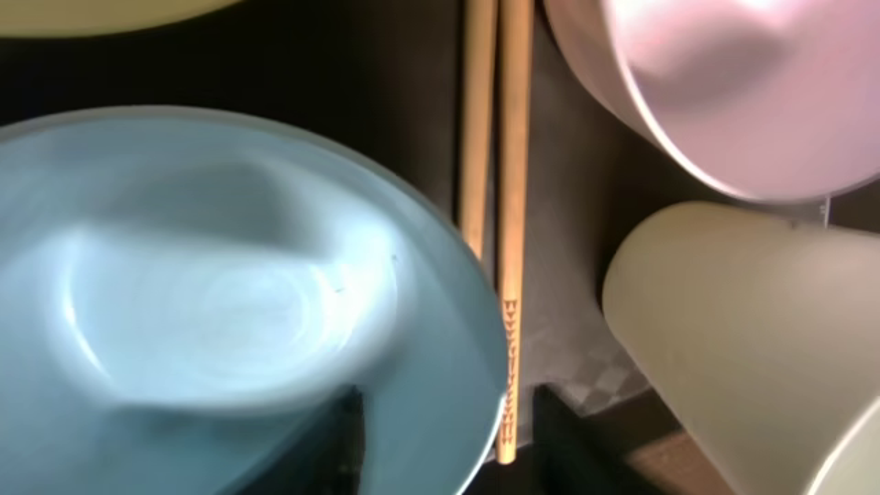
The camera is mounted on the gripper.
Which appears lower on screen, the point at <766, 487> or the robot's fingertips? In the frame, the point at <766, 487> appears lower than the robot's fingertips.
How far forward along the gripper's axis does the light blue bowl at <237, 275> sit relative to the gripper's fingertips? 1.3in.
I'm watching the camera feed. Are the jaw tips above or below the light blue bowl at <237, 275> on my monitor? The jaw tips appear below the light blue bowl at <237, 275> in the frame.
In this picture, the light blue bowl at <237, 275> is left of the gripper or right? Left, no doubt.
